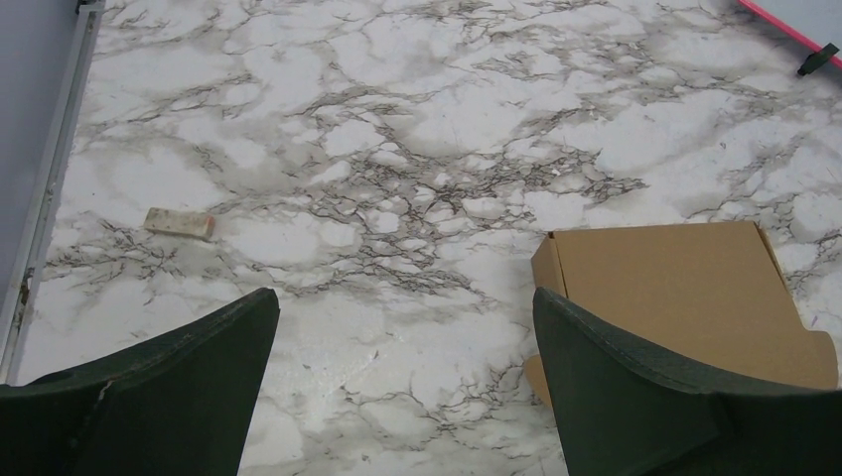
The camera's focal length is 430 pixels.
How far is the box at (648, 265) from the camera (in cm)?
31.6
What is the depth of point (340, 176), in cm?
40.5
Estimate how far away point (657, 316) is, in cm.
31.1
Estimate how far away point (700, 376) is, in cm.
7.4
